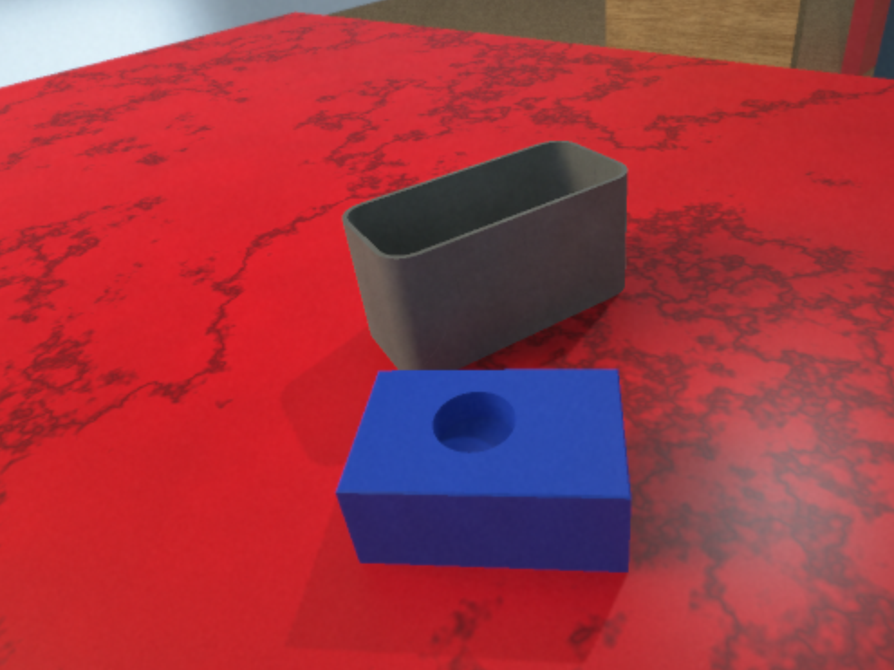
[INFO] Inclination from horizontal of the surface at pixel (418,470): 0 degrees
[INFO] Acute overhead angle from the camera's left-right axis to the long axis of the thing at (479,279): 29 degrees
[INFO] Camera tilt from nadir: 53 degrees
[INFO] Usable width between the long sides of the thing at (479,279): 0.046 m
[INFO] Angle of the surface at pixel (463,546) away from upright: 0 degrees
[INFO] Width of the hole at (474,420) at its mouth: 0.023 m
